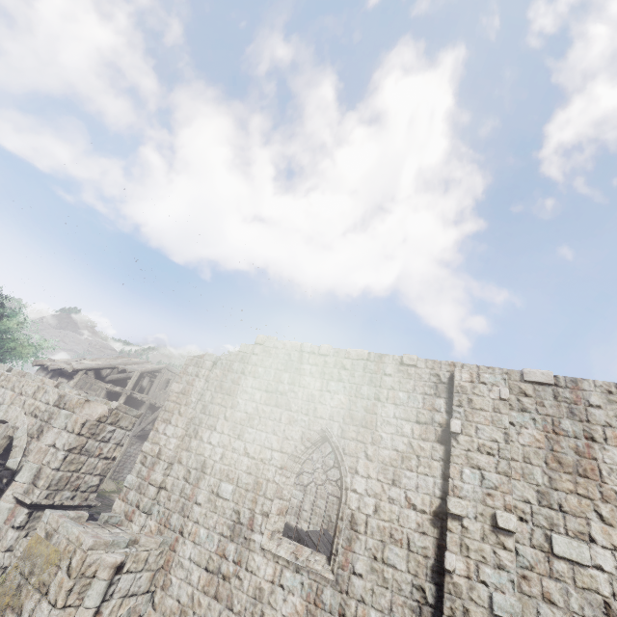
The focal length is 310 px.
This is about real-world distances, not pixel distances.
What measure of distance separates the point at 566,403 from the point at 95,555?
39.1ft

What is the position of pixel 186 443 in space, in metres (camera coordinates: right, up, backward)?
(-4.19, -4.65, -10.60)

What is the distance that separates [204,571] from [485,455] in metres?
8.01

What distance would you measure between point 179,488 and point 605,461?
37.5ft

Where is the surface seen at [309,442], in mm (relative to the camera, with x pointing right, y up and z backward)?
(44, -4080, -9359)

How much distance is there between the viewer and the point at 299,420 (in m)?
9.80

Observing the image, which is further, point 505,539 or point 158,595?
point 158,595

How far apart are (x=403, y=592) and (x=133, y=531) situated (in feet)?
25.5

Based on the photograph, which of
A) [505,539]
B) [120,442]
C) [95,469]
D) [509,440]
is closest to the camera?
[505,539]

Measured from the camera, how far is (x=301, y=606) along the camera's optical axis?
731 centimetres

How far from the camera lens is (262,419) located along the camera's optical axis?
10.2 m

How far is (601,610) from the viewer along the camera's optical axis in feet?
19.1

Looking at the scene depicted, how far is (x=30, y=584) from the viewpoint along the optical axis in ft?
23.1

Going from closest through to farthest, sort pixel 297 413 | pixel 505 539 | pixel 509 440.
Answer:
pixel 505 539, pixel 509 440, pixel 297 413

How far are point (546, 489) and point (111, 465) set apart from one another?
15.5 meters

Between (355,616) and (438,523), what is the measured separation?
2.75 meters

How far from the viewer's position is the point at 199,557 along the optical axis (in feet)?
28.2

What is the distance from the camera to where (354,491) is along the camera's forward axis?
8.23 metres

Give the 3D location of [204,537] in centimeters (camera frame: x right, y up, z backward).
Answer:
(-297, -656, -884)

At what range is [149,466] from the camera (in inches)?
404

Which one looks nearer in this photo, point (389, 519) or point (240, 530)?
point (389, 519)

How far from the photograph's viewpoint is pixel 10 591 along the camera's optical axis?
713cm

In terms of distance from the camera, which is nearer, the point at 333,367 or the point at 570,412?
the point at 570,412
